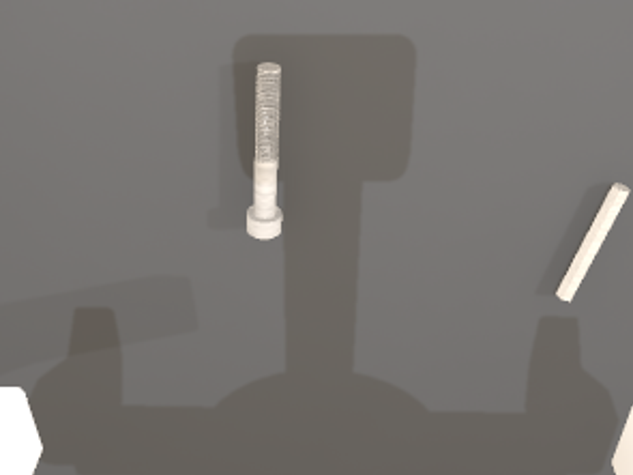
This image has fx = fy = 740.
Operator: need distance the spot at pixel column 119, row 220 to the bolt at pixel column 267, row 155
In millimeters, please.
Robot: 41 millimeters
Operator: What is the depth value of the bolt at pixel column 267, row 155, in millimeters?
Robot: 153 millimeters
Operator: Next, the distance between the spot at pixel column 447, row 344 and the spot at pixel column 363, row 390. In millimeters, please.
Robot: 27 millimeters
